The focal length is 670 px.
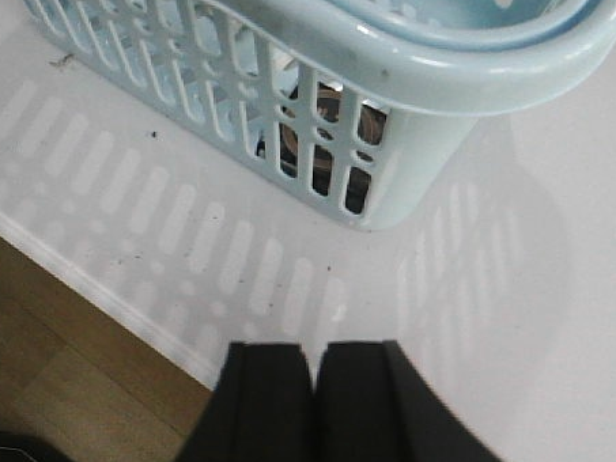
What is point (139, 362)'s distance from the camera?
1.139 metres

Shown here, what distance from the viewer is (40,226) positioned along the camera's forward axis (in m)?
0.356

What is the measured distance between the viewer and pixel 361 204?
0.344 m

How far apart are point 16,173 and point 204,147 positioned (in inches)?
4.04

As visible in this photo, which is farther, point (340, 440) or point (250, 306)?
point (250, 306)

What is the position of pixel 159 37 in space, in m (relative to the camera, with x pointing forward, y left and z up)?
(0.292, 0.065, 0.085)

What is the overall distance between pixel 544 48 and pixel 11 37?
1.094 ft

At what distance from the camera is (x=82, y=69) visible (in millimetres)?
397

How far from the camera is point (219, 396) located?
9.8 cm

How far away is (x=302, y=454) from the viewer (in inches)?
3.32

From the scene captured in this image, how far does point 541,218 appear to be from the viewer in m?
0.377

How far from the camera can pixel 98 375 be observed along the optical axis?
3.699 feet

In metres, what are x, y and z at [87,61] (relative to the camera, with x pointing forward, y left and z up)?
(0.385, 0.127, 0.098)

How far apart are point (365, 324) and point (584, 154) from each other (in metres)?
0.170

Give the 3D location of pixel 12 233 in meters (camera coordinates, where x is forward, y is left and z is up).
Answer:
(0.353, 0.155, -0.001)

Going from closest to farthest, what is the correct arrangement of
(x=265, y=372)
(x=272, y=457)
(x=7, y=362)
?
(x=272, y=457)
(x=265, y=372)
(x=7, y=362)

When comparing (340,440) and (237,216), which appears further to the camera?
(237,216)

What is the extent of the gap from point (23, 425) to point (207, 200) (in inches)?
34.95

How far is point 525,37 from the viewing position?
7.31 inches

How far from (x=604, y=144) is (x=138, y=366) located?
91.4 centimetres

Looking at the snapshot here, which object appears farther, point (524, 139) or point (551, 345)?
point (524, 139)

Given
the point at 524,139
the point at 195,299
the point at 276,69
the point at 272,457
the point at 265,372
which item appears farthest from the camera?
the point at 524,139

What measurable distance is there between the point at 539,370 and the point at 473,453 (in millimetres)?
282
